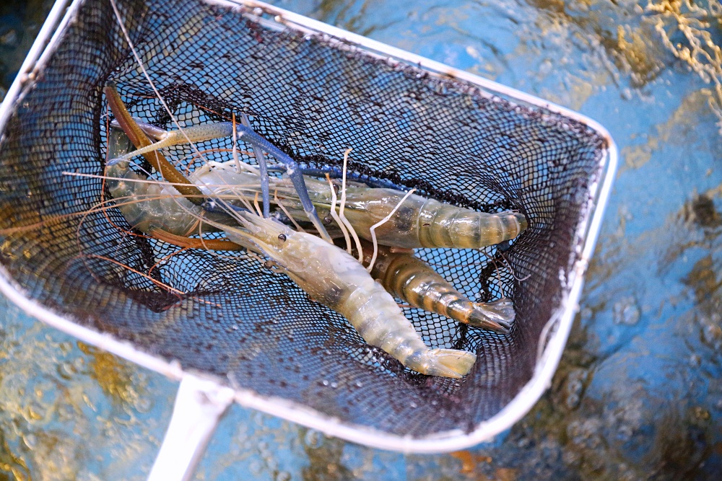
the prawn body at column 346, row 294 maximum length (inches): 6
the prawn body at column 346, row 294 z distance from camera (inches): 19
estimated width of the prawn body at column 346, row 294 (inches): 1
